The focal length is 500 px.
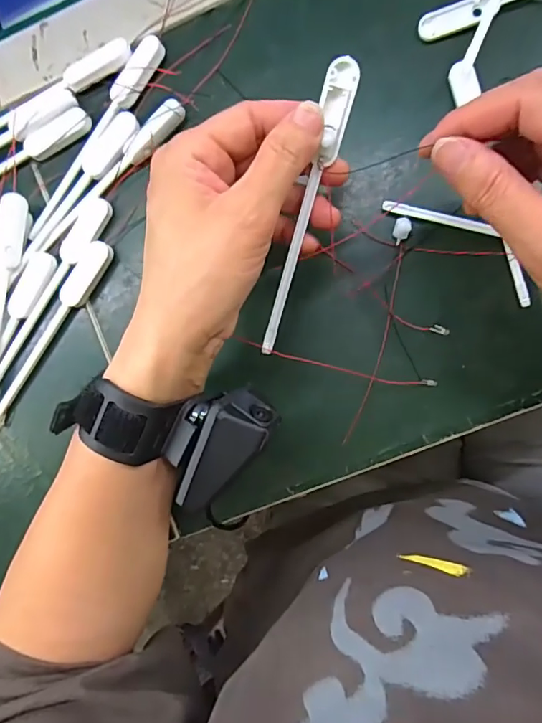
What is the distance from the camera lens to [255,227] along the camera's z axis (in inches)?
8.33

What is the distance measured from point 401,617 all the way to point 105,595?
14.9 cm

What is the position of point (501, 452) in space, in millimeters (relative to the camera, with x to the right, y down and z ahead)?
(212, 83, 463)

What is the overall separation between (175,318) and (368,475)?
0.30 meters

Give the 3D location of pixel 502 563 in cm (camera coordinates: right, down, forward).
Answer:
(12.8, 11.1, 27.9)

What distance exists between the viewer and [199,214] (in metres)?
0.21

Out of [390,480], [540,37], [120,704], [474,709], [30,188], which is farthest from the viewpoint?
[390,480]

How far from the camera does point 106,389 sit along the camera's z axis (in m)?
0.23

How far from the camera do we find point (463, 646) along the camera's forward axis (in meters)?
0.22

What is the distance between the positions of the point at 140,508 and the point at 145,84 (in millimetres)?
253

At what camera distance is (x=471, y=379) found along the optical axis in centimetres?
30.3

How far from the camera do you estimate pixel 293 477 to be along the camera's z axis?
31.7cm

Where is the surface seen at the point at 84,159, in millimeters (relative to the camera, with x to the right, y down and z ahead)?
(-117, -126, 315)

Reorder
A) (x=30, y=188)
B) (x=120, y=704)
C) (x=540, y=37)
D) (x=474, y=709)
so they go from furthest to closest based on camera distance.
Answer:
(x=30, y=188), (x=540, y=37), (x=120, y=704), (x=474, y=709)

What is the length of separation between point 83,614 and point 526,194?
284mm

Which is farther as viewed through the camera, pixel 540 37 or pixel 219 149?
pixel 540 37

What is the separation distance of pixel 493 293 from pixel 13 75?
0.34 m

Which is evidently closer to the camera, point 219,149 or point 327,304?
point 219,149

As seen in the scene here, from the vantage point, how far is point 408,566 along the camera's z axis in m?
0.28

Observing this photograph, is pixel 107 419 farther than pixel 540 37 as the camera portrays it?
No

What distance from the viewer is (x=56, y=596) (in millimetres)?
257

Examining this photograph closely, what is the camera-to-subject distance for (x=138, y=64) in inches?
12.13

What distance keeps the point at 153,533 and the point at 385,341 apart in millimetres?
173
